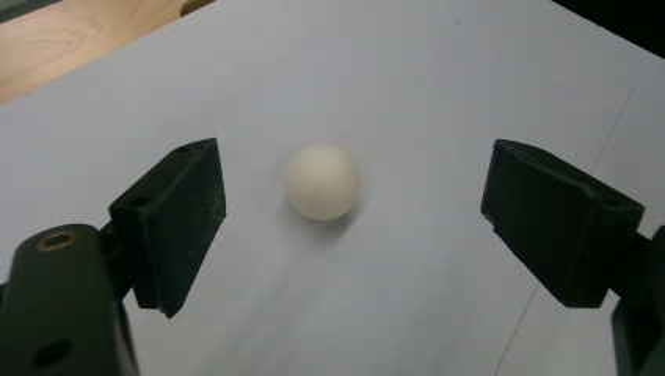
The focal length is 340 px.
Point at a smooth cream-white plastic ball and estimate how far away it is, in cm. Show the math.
Pixel: (322, 179)
Opposite edges: (322, 143), (322, 220)
Span in pixels = 220 − 143 = 77 px
Real span ≈ 3.8 cm
Distance = focal length × real span ÷ span in pixels = 340 × 3.8 ÷ 77 = 16.8 cm
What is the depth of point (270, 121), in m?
0.218
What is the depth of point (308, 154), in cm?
16.7
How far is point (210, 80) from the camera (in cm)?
22.8
